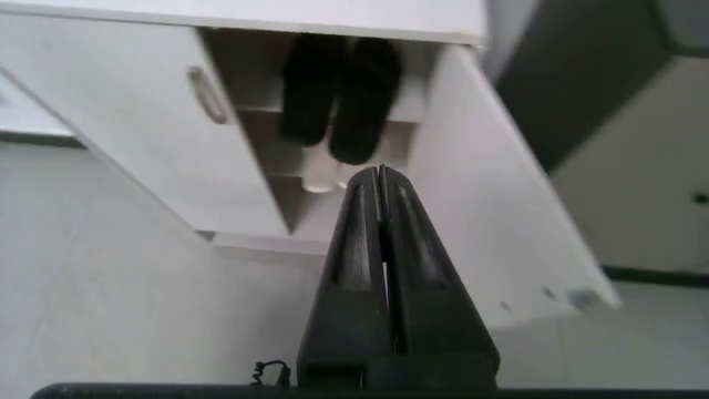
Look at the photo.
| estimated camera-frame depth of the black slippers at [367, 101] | 58.3cm |
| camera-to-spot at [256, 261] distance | 112.0cm |
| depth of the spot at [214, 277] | 111.4cm |
